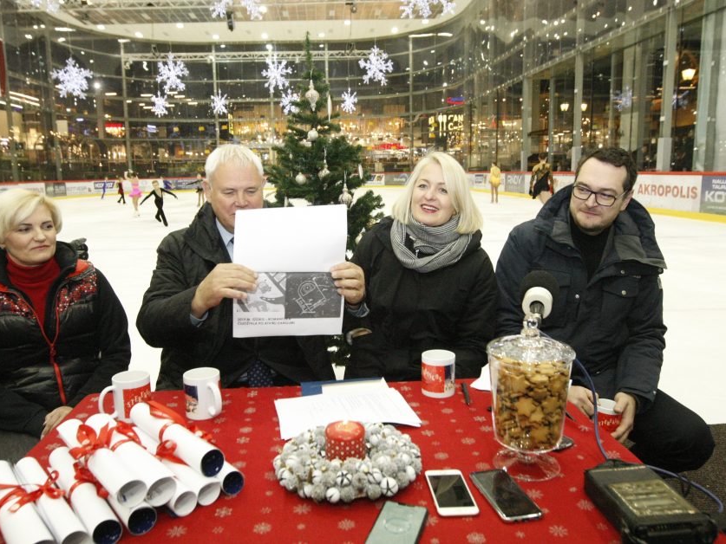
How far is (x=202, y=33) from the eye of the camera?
29295 millimetres

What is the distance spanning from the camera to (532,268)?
6.81 feet

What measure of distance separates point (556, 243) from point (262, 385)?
1.19 metres

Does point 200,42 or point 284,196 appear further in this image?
point 200,42

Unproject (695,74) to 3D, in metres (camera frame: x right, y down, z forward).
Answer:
(7.27, -4.34, 12.18)

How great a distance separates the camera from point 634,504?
2.79 ft

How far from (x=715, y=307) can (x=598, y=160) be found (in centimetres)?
374

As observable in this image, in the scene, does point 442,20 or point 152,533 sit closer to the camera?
point 152,533

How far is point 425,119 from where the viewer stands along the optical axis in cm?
3216

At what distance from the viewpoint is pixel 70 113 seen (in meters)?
26.9

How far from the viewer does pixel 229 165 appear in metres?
2.01

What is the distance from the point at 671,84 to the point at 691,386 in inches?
459

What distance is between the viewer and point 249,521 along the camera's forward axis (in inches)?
34.6

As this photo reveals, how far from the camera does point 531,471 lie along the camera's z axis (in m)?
1.05

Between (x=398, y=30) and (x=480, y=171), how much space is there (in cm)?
1036

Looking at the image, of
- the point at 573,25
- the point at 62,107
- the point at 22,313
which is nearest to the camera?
the point at 22,313

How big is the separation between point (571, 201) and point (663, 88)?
13.0 m

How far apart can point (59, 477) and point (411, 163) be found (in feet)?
106

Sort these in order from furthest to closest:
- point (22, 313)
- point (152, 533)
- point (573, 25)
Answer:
point (573, 25) > point (22, 313) > point (152, 533)

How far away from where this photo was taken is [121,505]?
0.82 meters

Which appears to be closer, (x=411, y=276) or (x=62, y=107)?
(x=411, y=276)

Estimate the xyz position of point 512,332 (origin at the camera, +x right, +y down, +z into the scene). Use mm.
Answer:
(534, 216, 1979)

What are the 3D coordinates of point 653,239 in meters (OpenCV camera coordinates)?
(1.03, -0.12, 1.97)
